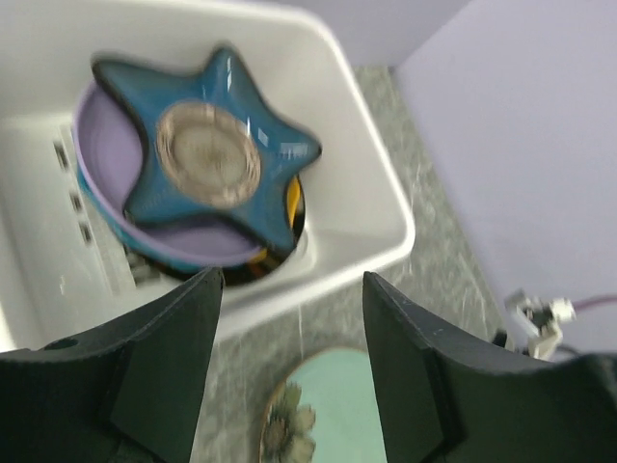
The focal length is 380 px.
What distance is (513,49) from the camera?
2.002 feet

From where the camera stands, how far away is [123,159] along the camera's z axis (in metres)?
0.299

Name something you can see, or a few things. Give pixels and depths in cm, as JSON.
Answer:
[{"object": "star plate", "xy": [204, 156], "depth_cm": 34.8}, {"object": "green plate", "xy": [330, 407], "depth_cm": 42.1}, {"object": "bin", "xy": [359, 181], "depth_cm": 41.9}]

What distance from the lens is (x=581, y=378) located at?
0.035 metres

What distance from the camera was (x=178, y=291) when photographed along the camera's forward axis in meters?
0.116

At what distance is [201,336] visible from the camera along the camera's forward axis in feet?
0.396

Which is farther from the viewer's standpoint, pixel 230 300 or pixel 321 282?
pixel 230 300

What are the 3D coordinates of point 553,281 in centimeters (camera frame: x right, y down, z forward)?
(43.6, 8.3, 66.1)

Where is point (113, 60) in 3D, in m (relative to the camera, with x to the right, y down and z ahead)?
(-0.155, -0.139, 0.298)

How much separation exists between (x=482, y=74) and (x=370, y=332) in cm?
67.3

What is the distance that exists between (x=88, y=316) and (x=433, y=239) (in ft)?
1.752

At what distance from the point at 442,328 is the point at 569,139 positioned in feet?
2.125

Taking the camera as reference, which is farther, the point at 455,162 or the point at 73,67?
the point at 455,162

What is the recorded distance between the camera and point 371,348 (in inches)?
5.16

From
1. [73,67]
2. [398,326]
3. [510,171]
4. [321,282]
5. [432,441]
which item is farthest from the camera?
[510,171]

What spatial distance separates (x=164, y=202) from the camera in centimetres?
29.3

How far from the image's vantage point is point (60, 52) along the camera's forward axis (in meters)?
0.307

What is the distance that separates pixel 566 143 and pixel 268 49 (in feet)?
1.605
